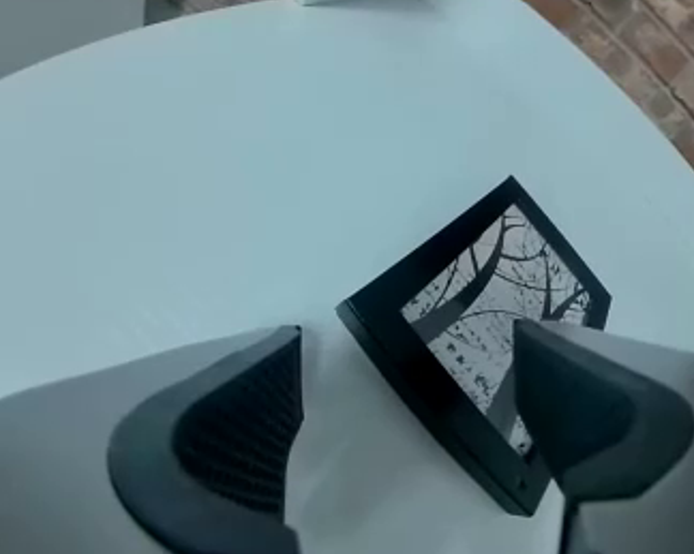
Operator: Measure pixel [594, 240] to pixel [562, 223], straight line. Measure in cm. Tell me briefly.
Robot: Around 4.3 cm.
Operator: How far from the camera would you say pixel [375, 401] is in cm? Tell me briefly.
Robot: Roughly 12.6 cm.
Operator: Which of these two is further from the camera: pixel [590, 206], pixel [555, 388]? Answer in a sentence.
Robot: It would be pixel [590, 206].
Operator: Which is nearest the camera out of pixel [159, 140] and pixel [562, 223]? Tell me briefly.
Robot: Should be pixel [159, 140].
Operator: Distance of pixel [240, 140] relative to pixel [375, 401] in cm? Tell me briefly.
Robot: Around 12.6 cm, point to point.
